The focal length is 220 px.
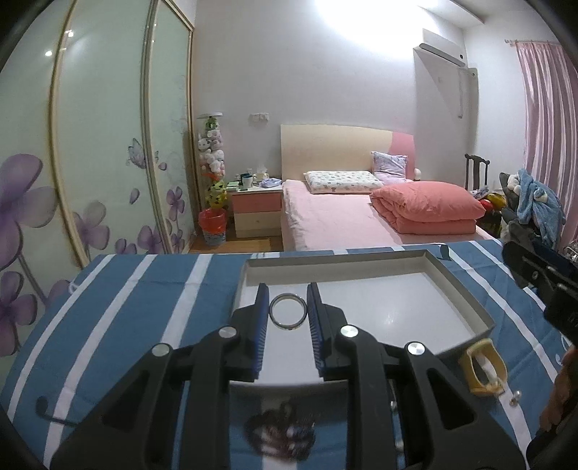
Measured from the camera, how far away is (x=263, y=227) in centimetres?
201.5

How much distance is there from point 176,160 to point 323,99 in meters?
1.485

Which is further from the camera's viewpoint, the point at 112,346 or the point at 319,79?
the point at 319,79

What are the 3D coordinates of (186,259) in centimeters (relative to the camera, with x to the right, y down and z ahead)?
(-19.8, 4.6, 40.0)

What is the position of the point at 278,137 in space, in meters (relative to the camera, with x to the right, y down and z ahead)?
(-0.099, -0.955, 2.008)

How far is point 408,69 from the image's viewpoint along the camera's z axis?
1714mm

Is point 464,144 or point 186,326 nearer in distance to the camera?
point 186,326

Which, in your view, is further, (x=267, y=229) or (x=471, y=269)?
(x=267, y=229)

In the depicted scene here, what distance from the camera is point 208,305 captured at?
0.957 feet

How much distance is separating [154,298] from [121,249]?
924 mm

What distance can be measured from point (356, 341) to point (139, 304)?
0.338 meters

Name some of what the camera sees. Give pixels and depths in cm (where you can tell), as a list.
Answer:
- shallow white cardboard tray [462, 292]: 25.1 cm
- silver metal ring [288, 316]

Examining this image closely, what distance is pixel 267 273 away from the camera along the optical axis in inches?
13.34

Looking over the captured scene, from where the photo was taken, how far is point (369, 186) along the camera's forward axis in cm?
175.9

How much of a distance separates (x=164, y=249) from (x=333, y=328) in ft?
5.417

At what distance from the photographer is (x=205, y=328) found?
0.251m

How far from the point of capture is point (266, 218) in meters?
1.982

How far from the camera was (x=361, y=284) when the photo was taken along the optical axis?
0.327 meters
